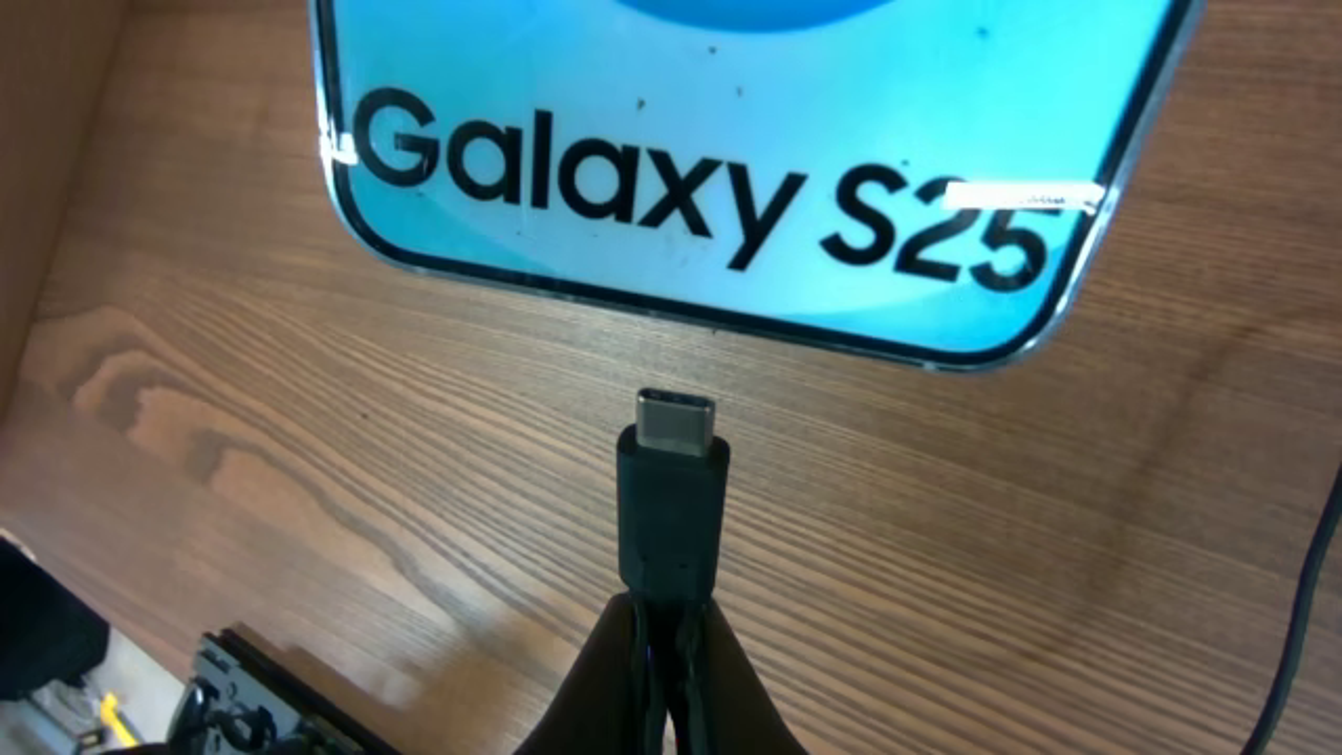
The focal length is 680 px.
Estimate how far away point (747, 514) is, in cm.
34.5
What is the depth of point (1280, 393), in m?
0.264
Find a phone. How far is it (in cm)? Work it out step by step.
Location: (732, 126)
Endpoints: (326, 185), (1122, 185)
Size in pixels = 1122 - 326 = 796 px
Real size ~ 7.1 cm
Depth = focal length * real size / size in pixels = 680 * 7.1 / 796 = 6.1 cm
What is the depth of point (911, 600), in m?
0.309
